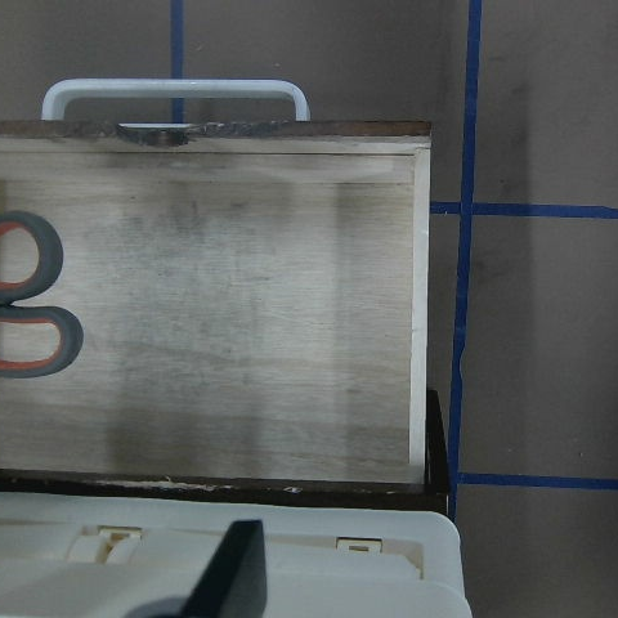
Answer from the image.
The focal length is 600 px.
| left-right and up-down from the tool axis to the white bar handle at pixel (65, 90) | 0.217 meters to the left; 0.170 meters up. |
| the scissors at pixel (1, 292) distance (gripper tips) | 0.232 meters. |
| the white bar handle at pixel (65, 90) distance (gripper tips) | 0.353 meters. |
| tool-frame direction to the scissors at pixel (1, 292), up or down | Up. |
